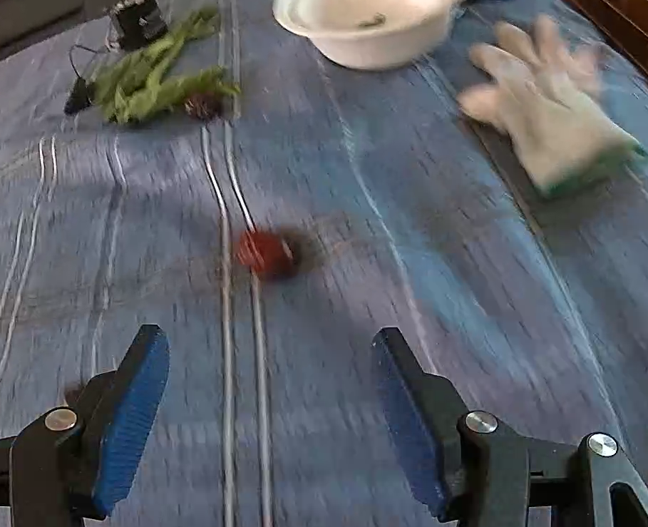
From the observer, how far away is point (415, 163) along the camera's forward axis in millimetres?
228

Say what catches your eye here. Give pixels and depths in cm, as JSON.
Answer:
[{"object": "white glove", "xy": [545, 99], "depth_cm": 21.4}, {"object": "white bowl", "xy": [374, 13], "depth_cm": 32.5}, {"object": "red fruit", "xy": [265, 254], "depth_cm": 19.9}]

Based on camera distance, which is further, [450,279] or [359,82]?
[359,82]

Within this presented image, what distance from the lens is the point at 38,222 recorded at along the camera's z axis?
0.259m

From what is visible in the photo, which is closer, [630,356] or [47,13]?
[630,356]

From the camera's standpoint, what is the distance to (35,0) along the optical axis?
0.983 metres

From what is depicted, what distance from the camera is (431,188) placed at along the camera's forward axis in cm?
21.3

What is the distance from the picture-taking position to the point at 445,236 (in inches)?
7.66

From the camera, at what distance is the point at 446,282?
17.7 cm

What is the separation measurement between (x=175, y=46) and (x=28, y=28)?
1.178 meters

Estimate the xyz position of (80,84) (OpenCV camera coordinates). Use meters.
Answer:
(-0.228, -0.168, 0.343)

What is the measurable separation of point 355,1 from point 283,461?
341mm

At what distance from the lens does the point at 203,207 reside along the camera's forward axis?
24.0 centimetres

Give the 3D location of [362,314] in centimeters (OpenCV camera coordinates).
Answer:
(1.6, 2.2, 18.4)

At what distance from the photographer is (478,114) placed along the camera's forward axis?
23.3cm

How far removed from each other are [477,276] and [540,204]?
6.4 cm

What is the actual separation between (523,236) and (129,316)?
0.628 feet

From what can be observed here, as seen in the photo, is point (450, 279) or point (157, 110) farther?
point (157, 110)
